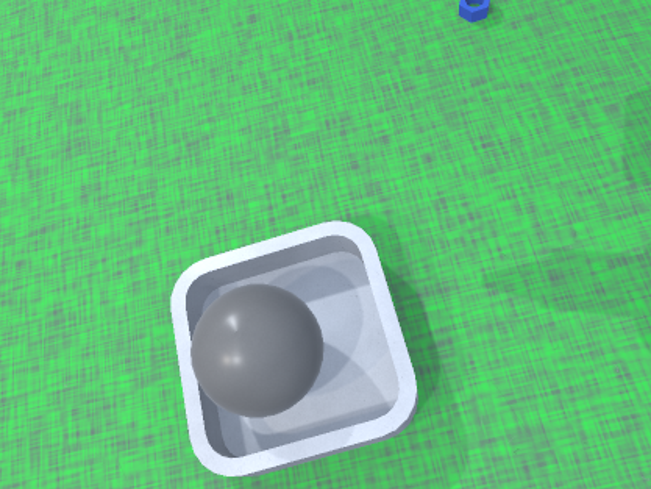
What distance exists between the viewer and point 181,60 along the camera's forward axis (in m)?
0.360

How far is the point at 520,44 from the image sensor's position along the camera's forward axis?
0.322 m

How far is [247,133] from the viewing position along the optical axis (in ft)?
1.087

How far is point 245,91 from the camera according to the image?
1.124 ft

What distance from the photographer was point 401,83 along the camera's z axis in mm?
326

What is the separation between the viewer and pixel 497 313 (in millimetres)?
269

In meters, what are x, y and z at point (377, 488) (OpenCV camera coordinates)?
(0.022, 0.106, 0.250)

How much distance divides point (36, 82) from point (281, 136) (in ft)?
0.567

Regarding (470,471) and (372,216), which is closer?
(470,471)

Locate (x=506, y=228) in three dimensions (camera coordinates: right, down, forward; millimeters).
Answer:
(89, -8, 284)

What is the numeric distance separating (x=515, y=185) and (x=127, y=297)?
20.9 centimetres

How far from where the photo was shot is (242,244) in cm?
30.6

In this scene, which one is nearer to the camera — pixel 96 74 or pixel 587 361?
pixel 587 361

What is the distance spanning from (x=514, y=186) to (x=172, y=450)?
0.210m

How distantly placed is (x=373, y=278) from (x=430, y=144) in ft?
0.297

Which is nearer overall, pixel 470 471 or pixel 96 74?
pixel 470 471

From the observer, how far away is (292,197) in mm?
311
